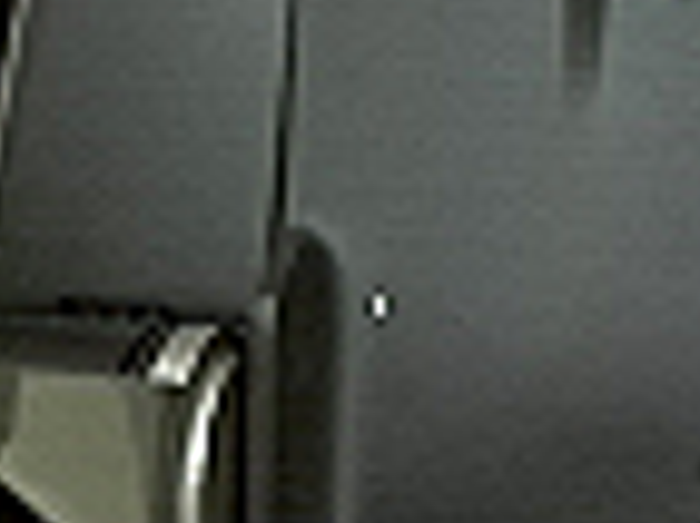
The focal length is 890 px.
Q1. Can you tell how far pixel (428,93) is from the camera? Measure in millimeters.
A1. 418 mm.

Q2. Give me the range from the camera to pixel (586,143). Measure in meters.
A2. 0.40 m.

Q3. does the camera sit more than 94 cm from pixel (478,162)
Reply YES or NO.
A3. NO.

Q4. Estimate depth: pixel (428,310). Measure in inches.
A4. 16 in.

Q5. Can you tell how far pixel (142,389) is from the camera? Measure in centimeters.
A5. 31 cm.

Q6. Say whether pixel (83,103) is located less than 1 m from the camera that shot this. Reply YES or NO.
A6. YES.

